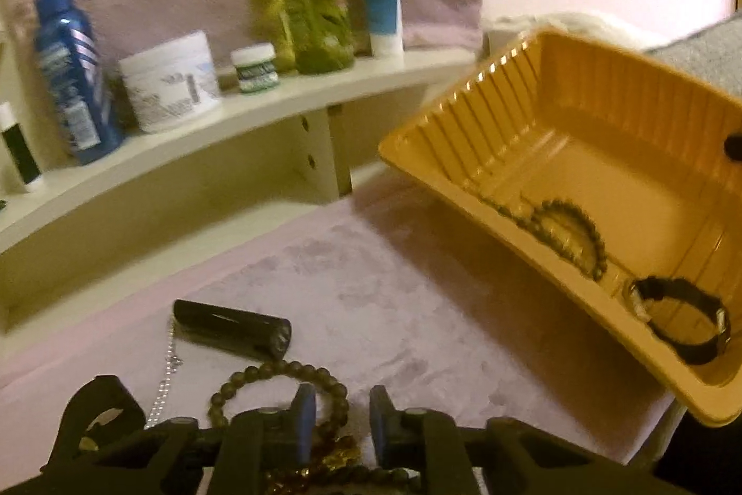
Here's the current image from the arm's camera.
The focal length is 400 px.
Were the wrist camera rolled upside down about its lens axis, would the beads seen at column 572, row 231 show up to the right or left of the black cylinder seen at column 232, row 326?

Left

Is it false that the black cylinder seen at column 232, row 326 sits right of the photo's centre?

Yes

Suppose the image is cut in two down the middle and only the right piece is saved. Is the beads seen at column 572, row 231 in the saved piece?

Yes

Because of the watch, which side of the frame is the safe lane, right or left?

Left

